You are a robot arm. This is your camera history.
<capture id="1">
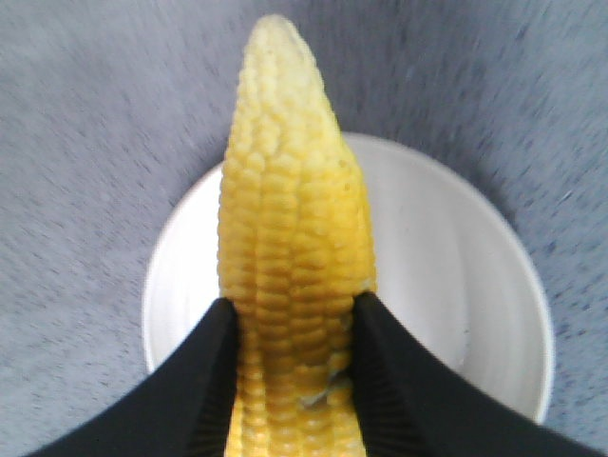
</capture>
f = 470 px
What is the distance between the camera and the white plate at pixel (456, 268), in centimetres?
Depth: 21.6 cm.
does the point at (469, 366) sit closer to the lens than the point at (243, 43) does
yes
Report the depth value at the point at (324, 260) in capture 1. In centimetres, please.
Estimated at 10.5 cm.
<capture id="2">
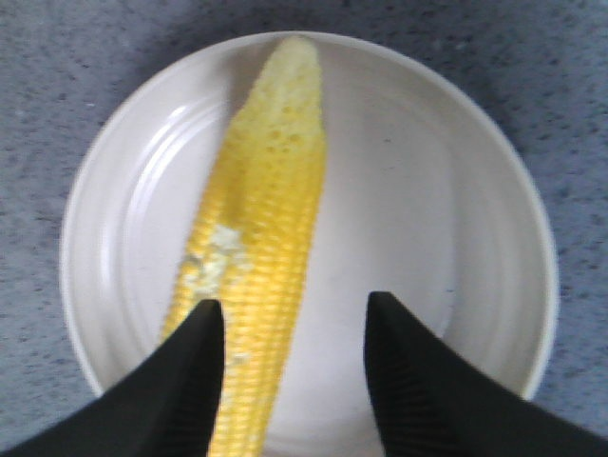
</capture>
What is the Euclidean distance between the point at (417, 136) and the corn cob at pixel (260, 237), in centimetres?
It comes to 6.7 cm.
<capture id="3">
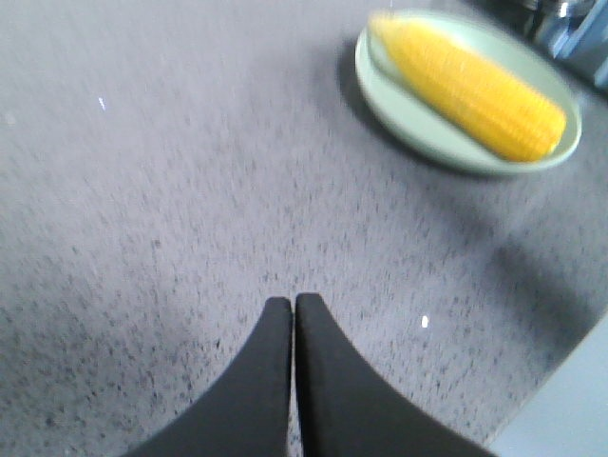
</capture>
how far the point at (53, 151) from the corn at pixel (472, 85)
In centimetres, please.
It's about 30.2 cm.
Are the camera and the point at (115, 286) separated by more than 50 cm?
no
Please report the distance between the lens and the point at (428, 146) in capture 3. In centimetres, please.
Somewhere near 34.6 cm.
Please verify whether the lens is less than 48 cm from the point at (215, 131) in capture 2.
yes
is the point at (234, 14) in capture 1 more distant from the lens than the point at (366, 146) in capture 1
yes
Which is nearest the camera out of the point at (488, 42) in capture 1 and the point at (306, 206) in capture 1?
The point at (306, 206) in capture 1 is the nearer one.
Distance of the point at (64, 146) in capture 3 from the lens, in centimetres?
About 30.4 cm.
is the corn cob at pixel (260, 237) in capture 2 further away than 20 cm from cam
no
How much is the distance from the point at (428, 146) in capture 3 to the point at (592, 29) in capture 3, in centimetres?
~36.4 cm
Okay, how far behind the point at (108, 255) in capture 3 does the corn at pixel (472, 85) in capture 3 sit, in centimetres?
About 10.7 cm.
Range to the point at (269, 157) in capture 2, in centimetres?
Looks like 16.2 cm.
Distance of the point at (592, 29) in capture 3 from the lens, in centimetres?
55.7 cm from the camera.
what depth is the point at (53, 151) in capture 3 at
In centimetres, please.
About 30.1 cm.
